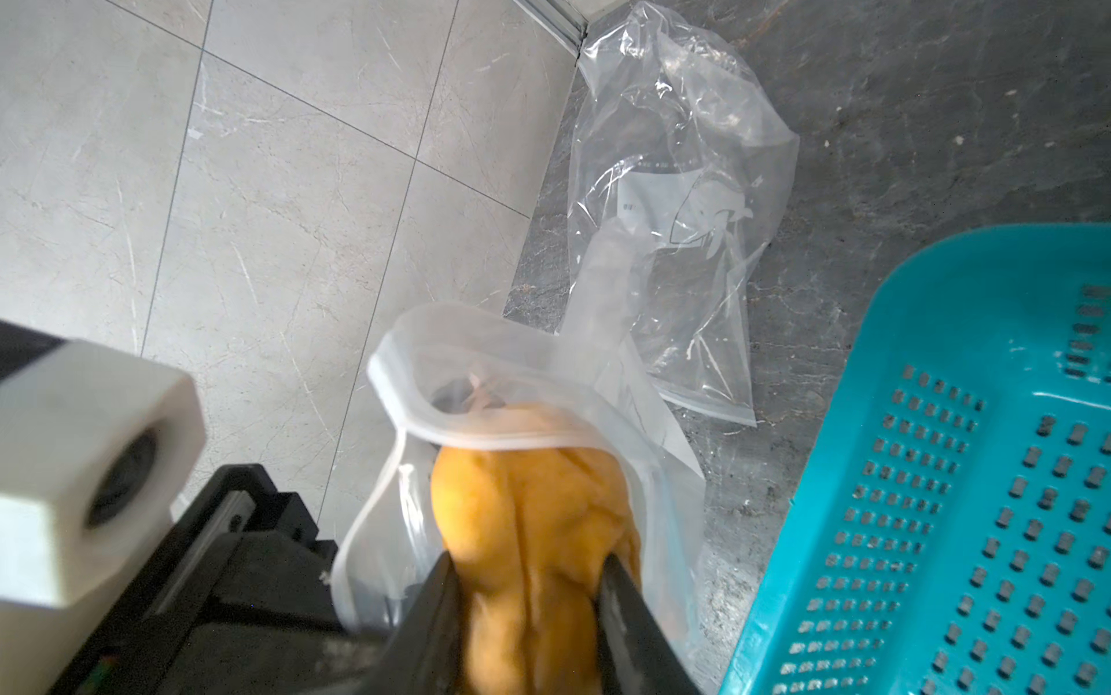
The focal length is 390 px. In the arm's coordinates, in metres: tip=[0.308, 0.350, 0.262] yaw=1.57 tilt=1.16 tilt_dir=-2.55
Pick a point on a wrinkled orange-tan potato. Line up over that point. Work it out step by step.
Wrinkled orange-tan potato: at (529, 499)
Spot straight below the gripper: (786, 553)
Gap right in the image ≈ 0.016 m, ignoring height (the point only appears left of the landing spot because of the viewpoint)
Gap up in the image ≈ 0.014 m
Image right, in the arm's axes = (cos(yaw), sin(yaw)) = (cos(1.57), sin(1.57)) = (0.001, 1.000)
Image up, in the arm's axes = (-sin(yaw), cos(yaw)) = (-1.000, 0.001)
Move = gap right * image right + gap up * image up = 0.016 * (0.001, 1.000) + 0.014 * (-1.000, 0.001) = (-0.014, 0.016) m
Target = tip + move = (0.308, 0.350) + (-0.014, 0.016) = (0.294, 0.366) m
Length of the move = sqrt((-0.014)^2 + 0.016^2) = 0.021 m
Lined up before moving (within 0.02 m)? 0.021 >= 0.02, so no
